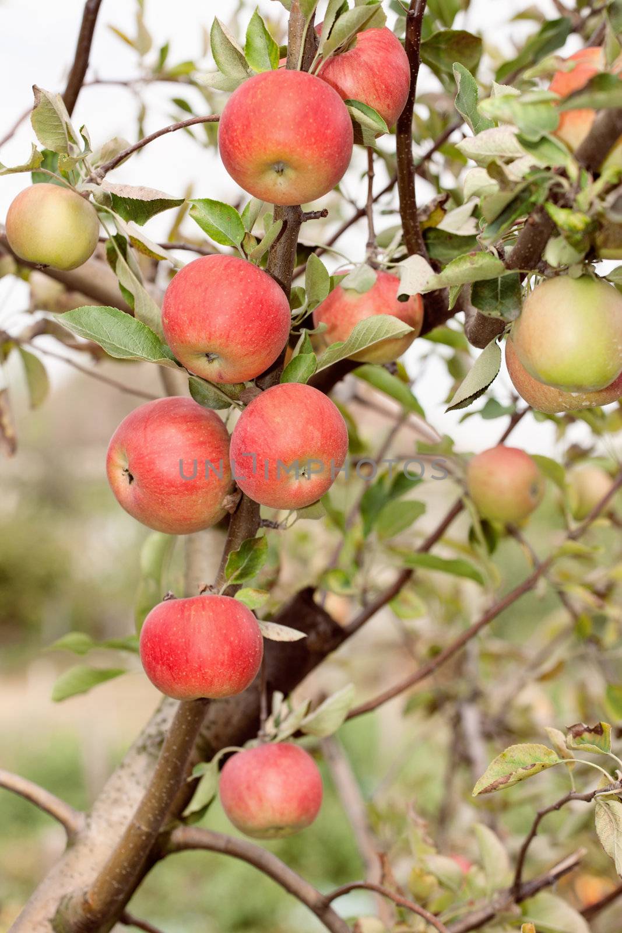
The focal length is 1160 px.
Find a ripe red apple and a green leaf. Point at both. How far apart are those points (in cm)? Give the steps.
Ripe red apple: at (171, 466), depth ~ 62.7 cm
Green leaf: at (116, 333), depth ~ 61.4 cm
Difference in the image plane ~ 7.5 cm
Depth difference = 62.7 - 61.4 = 1.3 cm
Distance = sqrt(difference in the image plane**2 + depth difference**2) = sqrt(7.5**2 + 1.3**2) = 7.6 cm
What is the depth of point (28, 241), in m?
0.660
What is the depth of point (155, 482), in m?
0.636
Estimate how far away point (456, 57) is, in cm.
77.7
